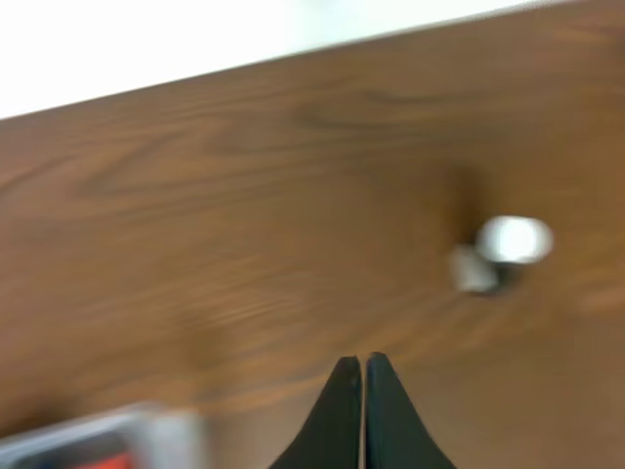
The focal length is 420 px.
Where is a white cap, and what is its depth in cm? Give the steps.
Location: (514, 241)
Endpoints: (513, 261), (516, 216)
Size in the image = √((516 − 513)² + (261 − 216)²) = 45 px
Real size ≈ 3.2 cm
Depth = focal length × real size / size in the image = 420 × 3.2 / 45 = 29.9 cm
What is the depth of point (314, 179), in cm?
42.3
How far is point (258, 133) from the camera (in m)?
0.438
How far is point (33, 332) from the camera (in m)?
0.374
